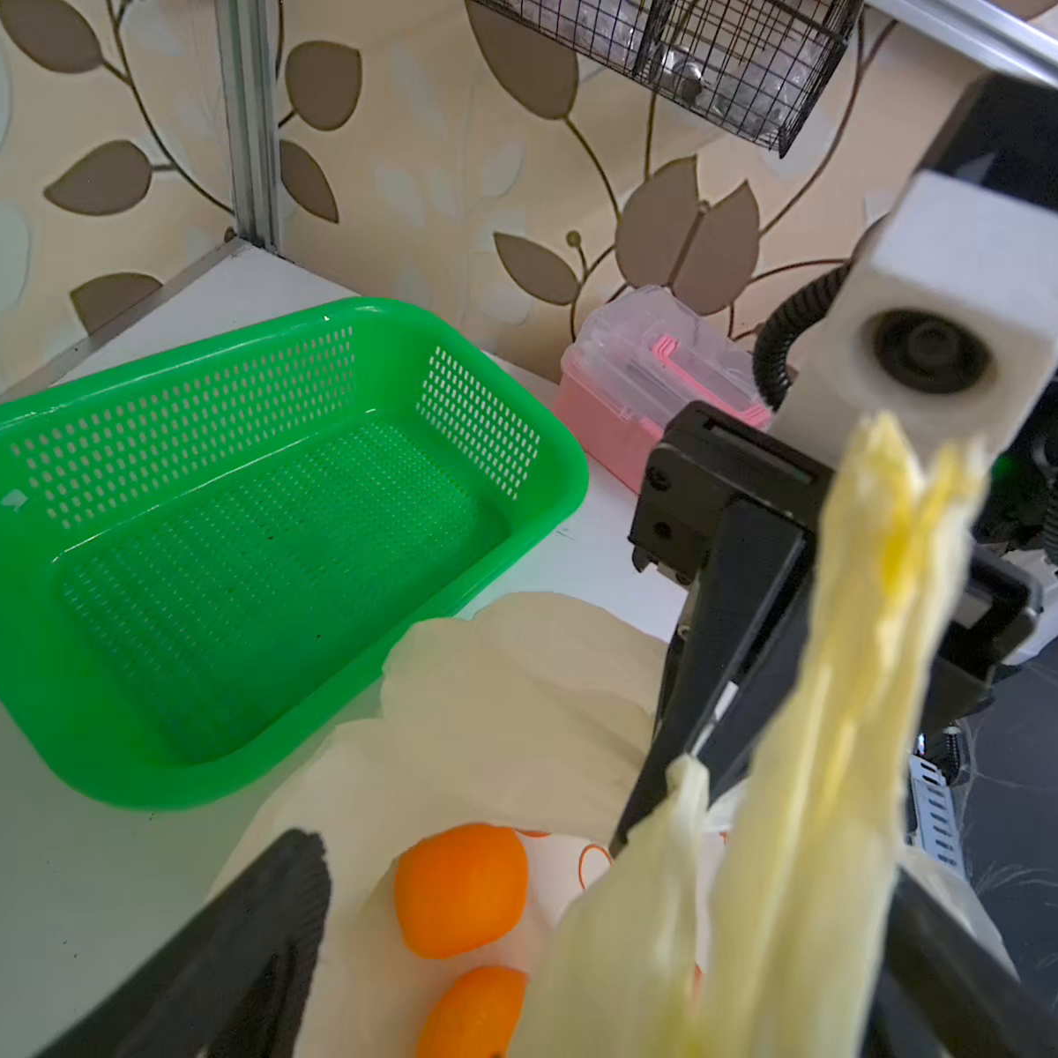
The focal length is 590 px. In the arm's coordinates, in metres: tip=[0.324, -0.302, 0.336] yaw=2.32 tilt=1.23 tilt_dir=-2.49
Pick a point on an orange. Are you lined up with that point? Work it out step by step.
Orange: at (473, 912)
Spot straight below the gripper: (423, 1031)
Offset right in the image: about 0.015 m
Offset up in the image: about 0.042 m
Image right, in the arm's axes = (cos(yaw), sin(yaw)) = (cos(2.32), sin(2.32)) = (-0.681, 0.732)
Image up, in the arm's axes = (-sin(yaw), cos(yaw)) = (-0.732, -0.681)
Move = offset right * image right + offset up * image up = 0.015 * (-0.681, 0.732) + 0.042 * (-0.732, -0.681) = (-0.041, -0.018) m
Target = tip + move = (0.324, -0.302) + (-0.041, -0.018) = (0.283, -0.320) m
Length of the move = sqrt((-0.041)^2 + (-0.018)^2) = 0.045 m
Lined up (within 0.02 m)? 0.045 >= 0.02, so no
